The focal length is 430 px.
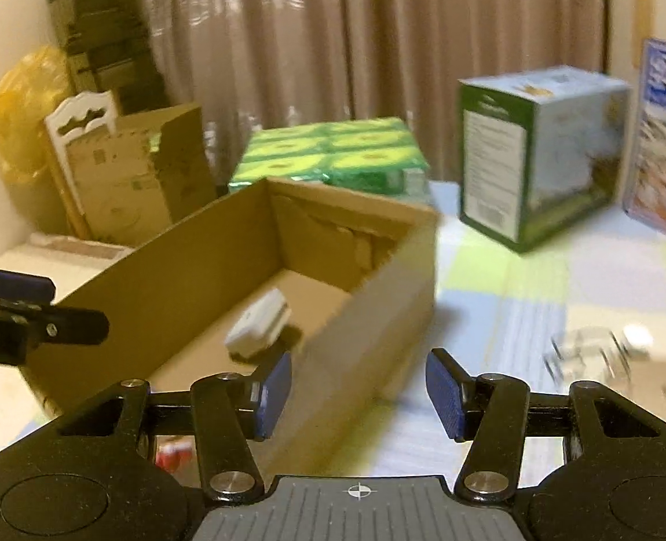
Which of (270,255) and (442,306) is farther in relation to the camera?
(270,255)

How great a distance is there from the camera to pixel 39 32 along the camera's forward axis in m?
1.23

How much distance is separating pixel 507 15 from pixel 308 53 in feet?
2.39

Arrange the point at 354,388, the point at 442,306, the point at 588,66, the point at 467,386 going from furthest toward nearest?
the point at 588,66
the point at 442,306
the point at 354,388
the point at 467,386

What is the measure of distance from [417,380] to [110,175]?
1.14 meters

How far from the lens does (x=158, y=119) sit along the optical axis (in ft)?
3.80

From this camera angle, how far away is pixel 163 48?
1.68 meters

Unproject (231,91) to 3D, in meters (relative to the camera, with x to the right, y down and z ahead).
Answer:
(-0.432, -0.737, 1.667)

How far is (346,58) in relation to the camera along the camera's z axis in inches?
55.46

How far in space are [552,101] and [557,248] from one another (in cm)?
20.0

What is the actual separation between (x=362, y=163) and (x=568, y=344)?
346 millimetres

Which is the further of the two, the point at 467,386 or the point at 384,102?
the point at 384,102

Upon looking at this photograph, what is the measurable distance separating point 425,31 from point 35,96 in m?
1.36

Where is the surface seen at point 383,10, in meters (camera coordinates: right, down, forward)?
(0.160, -0.874, 1.266)

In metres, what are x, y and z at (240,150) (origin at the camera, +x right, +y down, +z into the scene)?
(-0.408, -0.515, 1.809)

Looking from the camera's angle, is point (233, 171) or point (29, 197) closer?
point (29, 197)

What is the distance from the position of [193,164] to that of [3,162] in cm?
78.9

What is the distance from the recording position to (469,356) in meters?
0.40

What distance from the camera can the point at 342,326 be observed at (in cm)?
28.1

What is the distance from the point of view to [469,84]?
479 millimetres

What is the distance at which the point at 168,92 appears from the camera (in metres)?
1.81

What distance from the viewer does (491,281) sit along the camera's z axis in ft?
1.60

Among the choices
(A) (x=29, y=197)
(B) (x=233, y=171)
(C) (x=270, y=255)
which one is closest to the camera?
(C) (x=270, y=255)
